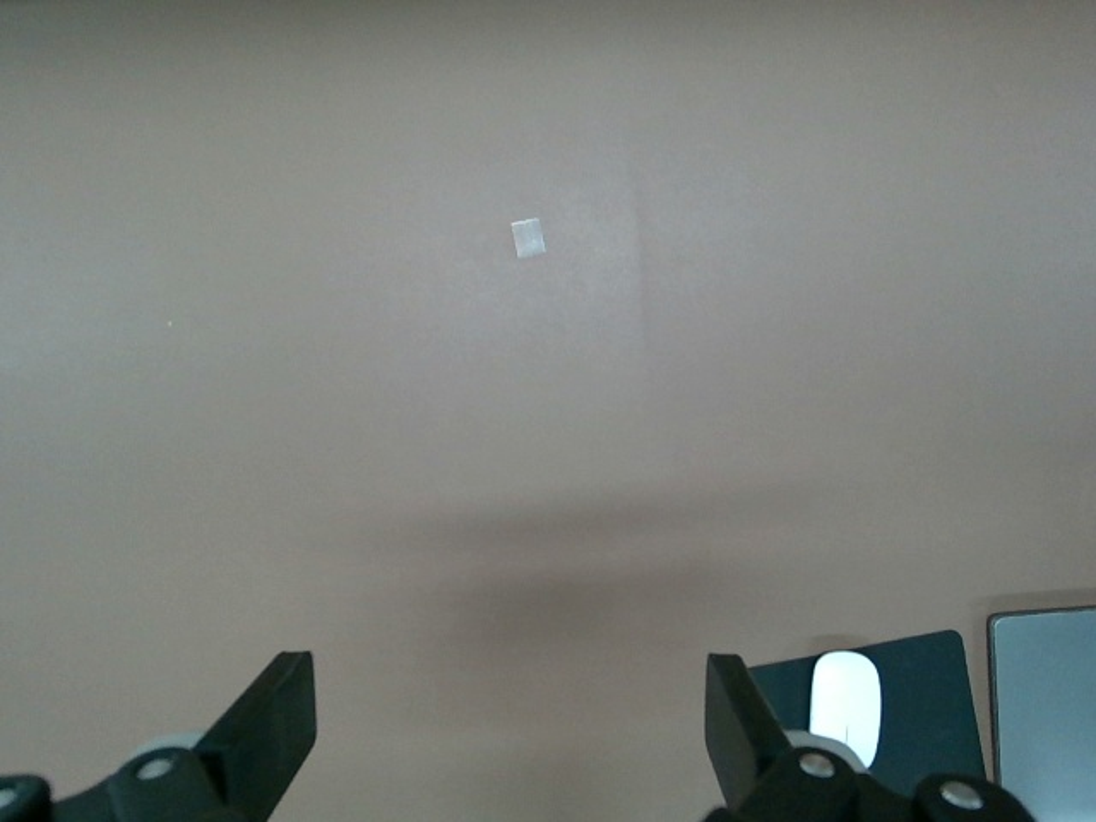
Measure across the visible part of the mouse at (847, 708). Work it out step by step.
Real span ~ 6.0 cm
Endpoints: (811, 706), (881, 711)
Apparent span = sqrt((881 - 811)**2 + (711 - 706)**2) = 70 px
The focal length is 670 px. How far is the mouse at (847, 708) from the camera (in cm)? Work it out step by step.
Depth = focal length * real span / apparent span = 670 * 6.0 / 70 = 57.4 cm
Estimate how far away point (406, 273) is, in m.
0.567
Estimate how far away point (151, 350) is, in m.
0.585
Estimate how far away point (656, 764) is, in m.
0.599
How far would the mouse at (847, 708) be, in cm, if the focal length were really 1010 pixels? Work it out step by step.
Depth = focal length * real span / apparent span = 1010 * 6.0 / 70 = 86.6 cm
